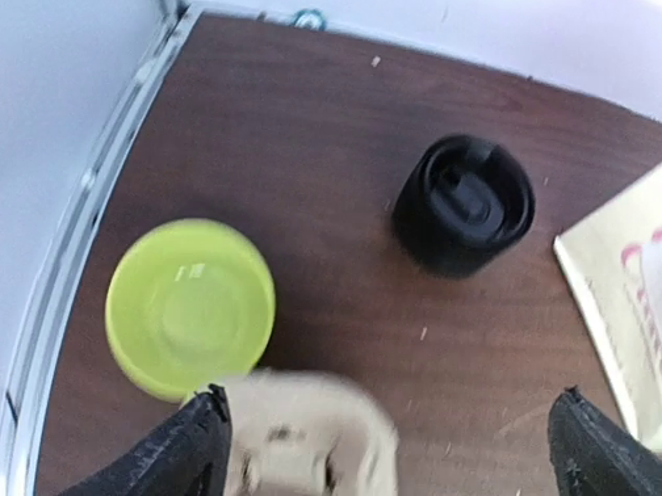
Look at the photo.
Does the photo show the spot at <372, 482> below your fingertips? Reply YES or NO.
YES

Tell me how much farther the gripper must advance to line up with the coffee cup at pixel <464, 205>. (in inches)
8.5

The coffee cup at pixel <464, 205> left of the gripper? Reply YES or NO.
NO

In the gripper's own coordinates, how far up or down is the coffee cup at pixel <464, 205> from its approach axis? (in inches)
down 2.0

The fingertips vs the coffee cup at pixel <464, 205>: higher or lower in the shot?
lower

